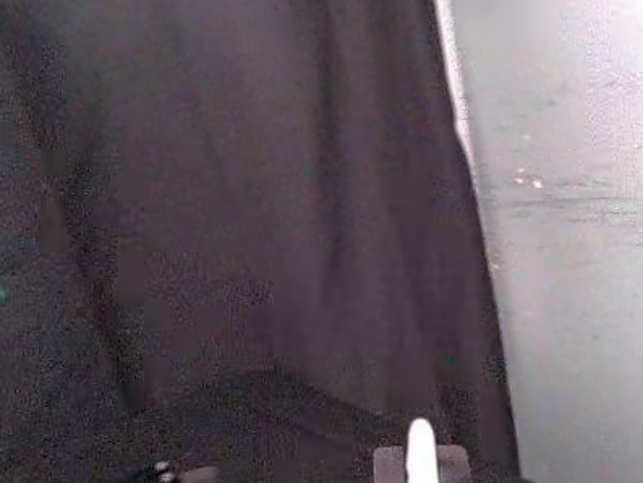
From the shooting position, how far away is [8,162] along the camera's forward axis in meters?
0.692

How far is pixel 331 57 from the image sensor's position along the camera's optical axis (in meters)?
0.804

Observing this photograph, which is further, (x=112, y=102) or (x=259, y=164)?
(x=259, y=164)

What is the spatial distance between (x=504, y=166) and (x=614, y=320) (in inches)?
9.17

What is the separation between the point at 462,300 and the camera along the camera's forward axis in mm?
843

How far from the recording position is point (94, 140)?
2.401 feet

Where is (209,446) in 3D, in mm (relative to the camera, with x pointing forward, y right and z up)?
(675, -114, -212)

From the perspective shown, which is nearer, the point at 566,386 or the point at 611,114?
the point at 611,114

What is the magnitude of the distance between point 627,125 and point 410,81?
0.902ft

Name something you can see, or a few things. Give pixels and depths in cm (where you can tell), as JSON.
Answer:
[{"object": "handle", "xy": [420, 482]}, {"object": "dark curtain", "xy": [183, 130], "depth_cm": 77.1}]

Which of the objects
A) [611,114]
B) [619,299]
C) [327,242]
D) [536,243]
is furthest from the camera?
[327,242]

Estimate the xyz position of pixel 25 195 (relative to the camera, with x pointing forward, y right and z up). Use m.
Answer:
(0.703, -0.314, 0.050)

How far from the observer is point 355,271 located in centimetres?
86.1

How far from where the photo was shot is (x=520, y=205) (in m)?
0.800

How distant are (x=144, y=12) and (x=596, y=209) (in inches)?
22.18

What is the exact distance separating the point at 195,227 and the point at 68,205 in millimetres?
144

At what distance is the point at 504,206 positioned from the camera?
0.821 meters

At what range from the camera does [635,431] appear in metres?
0.750
